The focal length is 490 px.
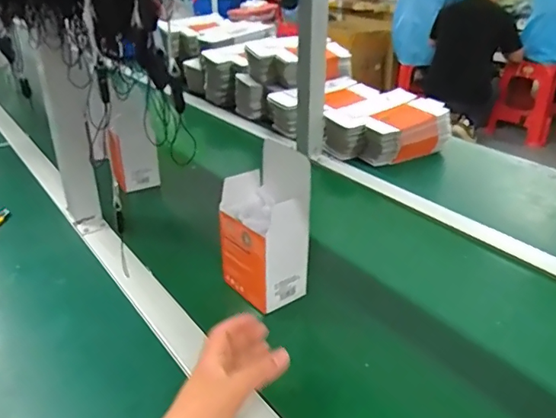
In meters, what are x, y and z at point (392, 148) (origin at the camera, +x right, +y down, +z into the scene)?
(0.213, -0.112, 0.918)

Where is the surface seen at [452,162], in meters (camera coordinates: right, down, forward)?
(0.349, -0.094, 0.992)

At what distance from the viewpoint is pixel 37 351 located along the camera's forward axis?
0.50 m

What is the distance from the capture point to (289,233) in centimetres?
53.3

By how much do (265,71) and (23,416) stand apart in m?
0.85

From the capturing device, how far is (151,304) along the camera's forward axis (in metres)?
0.65

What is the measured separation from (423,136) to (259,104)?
39.1 centimetres

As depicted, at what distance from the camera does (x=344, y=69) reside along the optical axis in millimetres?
1145

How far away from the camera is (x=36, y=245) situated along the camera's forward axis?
0.68 m

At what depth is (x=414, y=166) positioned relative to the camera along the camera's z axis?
3.302 feet

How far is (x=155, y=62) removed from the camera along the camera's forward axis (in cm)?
31.0

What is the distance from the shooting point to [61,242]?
0.69 m

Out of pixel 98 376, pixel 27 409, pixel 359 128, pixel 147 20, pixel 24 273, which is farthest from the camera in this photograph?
pixel 359 128

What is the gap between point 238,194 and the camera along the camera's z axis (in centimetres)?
57.7

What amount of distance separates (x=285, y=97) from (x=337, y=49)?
7.44 inches

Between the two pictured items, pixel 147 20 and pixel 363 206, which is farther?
pixel 363 206

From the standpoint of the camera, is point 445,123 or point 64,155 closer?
point 64,155

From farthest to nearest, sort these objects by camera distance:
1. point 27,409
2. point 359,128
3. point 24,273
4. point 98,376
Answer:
point 359,128 → point 24,273 → point 98,376 → point 27,409

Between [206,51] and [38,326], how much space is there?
0.92 meters

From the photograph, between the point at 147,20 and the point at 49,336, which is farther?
the point at 49,336

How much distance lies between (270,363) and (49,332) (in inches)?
11.15

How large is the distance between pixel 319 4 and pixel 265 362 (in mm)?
658

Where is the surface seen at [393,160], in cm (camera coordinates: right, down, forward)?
(21.9, -9.2, 94.0)
